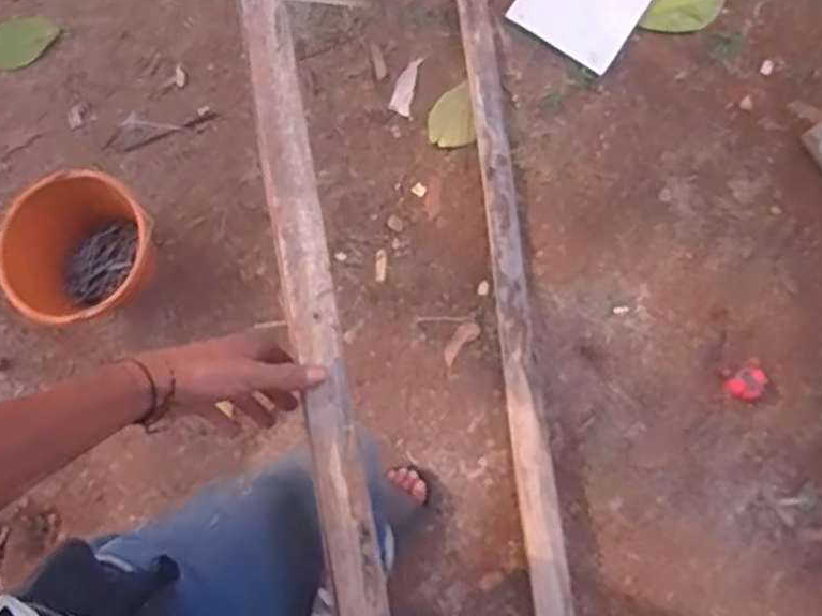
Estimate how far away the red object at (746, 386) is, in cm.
132.8
